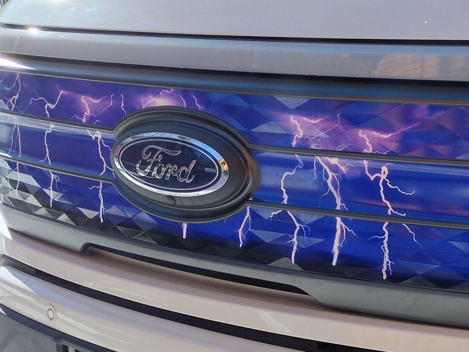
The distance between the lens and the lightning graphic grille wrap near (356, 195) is 168 cm.
